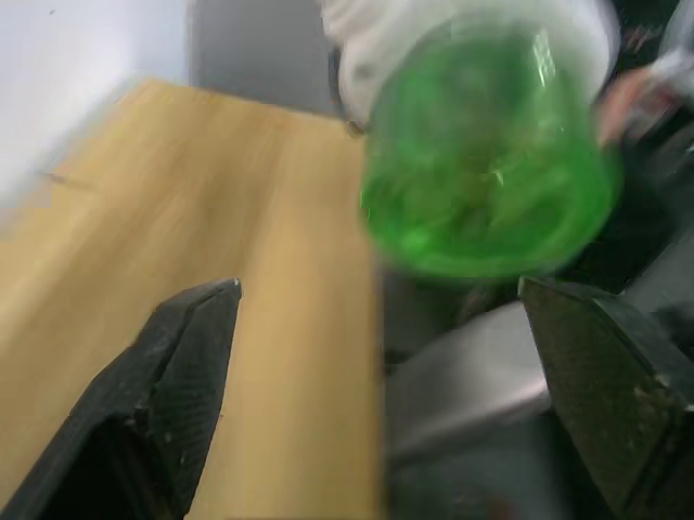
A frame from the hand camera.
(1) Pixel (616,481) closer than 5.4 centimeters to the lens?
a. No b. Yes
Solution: a
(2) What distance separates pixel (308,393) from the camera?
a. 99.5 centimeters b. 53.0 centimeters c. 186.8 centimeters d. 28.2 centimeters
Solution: d
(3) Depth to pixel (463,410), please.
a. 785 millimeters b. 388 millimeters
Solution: b
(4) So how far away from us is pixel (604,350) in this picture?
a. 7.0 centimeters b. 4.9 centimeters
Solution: a
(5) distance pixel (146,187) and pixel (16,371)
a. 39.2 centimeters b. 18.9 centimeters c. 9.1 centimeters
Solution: b
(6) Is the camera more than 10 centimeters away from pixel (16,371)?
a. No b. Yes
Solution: b
